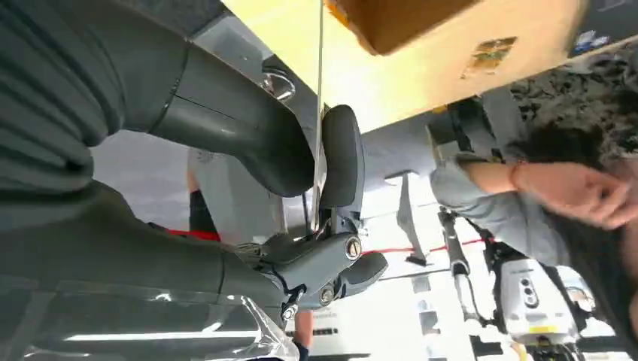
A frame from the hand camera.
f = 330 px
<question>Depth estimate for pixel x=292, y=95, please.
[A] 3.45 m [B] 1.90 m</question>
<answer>B</answer>
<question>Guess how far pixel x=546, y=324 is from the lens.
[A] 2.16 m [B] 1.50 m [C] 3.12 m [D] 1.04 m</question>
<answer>B</answer>
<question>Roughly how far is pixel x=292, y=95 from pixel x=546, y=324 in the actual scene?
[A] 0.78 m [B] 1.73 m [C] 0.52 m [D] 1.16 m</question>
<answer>B</answer>
